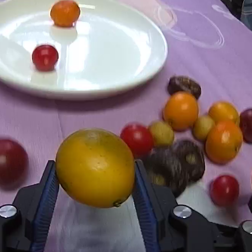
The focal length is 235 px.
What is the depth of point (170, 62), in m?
0.324
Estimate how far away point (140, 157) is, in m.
0.200
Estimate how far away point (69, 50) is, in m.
0.298
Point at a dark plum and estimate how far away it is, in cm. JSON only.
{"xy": [3, 163], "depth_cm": 15.5}
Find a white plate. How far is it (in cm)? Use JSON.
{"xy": [120, 57], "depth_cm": 30.3}
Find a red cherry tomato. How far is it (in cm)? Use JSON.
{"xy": [43, 57], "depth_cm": 24.5}
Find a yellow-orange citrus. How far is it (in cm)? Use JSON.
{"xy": [95, 166], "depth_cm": 9.8}
